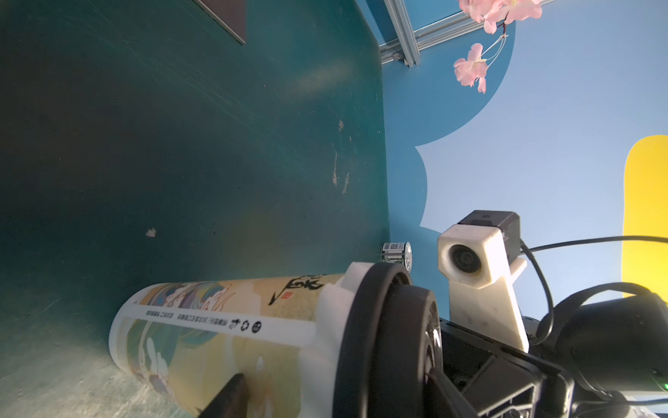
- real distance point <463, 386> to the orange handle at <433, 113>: Orange handle not visible.
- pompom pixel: Pompom not found.
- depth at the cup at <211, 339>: 4.0 inches.
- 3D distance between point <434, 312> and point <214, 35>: 10.1 inches.
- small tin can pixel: <395, 252>
